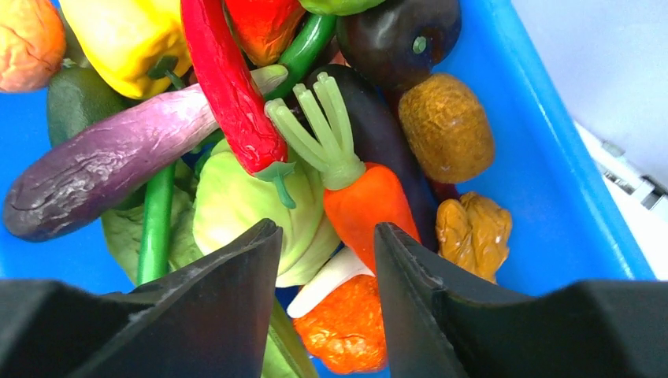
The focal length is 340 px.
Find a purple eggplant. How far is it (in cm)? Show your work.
Location: (82, 179)
Edges: (85, 130), (128, 194)
Size in the image = sqrt((128 - 85)^2 + (194 - 130)^2) = 77 px
True size: about 4.0 cm
Distance = focal length * true size / size in the image = 340 * 4.0 / 77 = 17.7 cm
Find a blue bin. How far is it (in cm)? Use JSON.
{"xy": [573, 244], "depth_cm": 16.6}
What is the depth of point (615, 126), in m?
0.288
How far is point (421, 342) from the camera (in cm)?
7.5
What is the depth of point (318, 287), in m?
0.211
